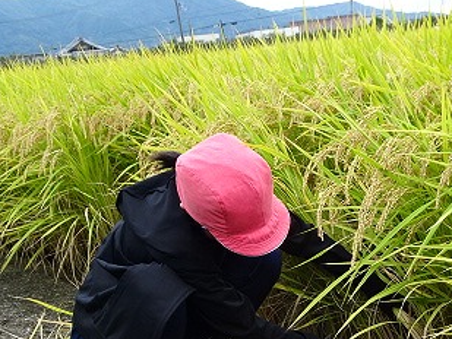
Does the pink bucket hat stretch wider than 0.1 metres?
yes
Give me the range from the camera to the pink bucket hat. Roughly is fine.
It's roughly 1.7 metres from the lens.
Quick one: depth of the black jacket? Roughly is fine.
Close to 1.8 metres.
